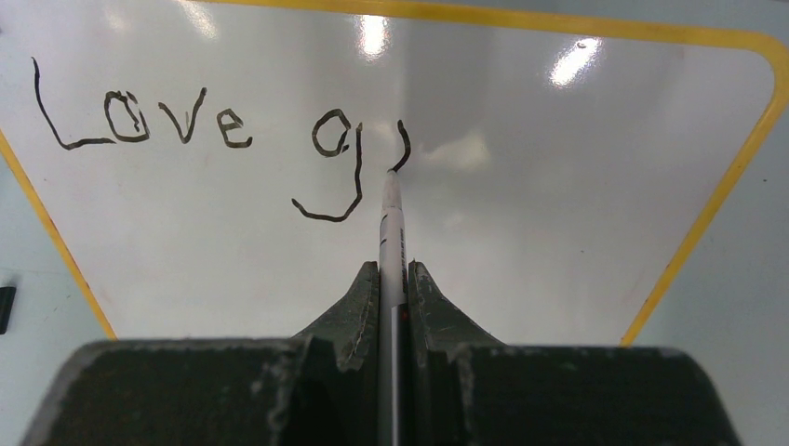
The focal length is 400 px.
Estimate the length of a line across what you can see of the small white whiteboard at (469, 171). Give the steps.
Real size ≈ 35.3 cm
Opposite edges: (11, 165), (737, 175)
Size in the image = √((737 − 11)² + (175 − 165)²) = 726 px
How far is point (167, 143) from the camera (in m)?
0.190
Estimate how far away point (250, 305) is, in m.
0.250
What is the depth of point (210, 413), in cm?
3.1
